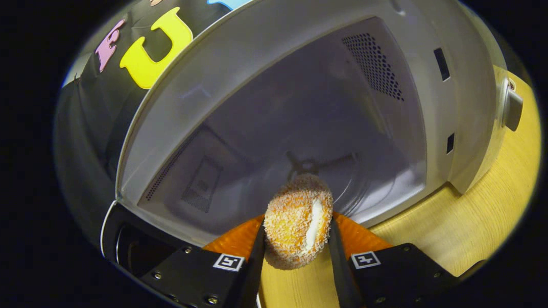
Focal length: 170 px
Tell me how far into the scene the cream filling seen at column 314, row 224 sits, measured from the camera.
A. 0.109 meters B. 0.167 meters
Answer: A
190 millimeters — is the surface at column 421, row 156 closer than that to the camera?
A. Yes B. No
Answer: A
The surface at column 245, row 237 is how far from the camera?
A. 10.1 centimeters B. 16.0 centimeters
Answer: A
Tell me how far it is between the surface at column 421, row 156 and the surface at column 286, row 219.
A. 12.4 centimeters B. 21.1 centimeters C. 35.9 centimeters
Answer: A
